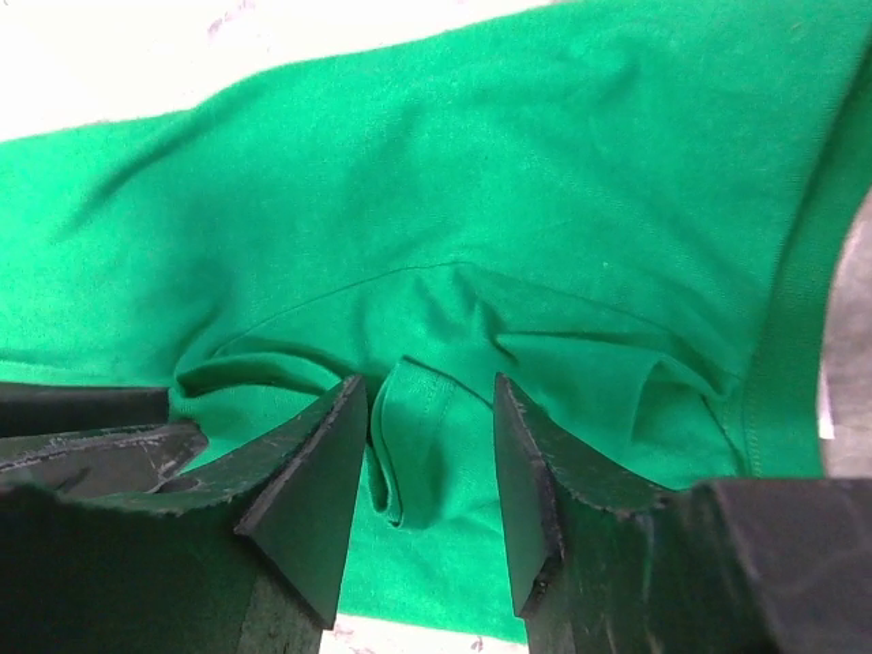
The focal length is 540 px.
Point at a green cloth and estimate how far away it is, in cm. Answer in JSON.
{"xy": [592, 200], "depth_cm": 15.7}
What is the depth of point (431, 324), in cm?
18.3
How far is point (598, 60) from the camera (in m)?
0.146
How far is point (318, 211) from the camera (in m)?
0.180
